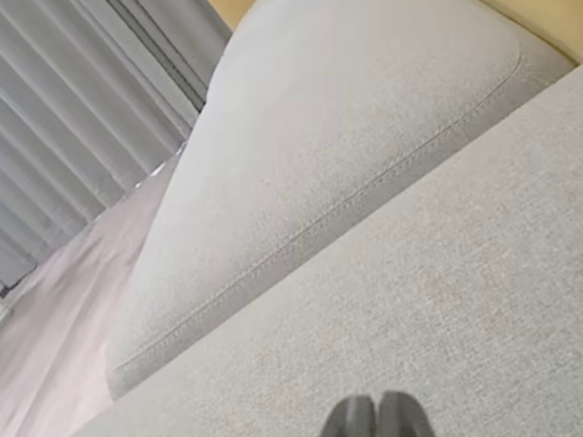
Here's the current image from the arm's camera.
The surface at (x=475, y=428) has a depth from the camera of 23.3 cm.
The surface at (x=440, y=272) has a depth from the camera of 32.9 cm.
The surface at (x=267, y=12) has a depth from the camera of 210.4 cm.
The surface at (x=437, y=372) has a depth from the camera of 26.9 cm.
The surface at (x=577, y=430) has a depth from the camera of 20.6 cm.
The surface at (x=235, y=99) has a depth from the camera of 131.3 cm.
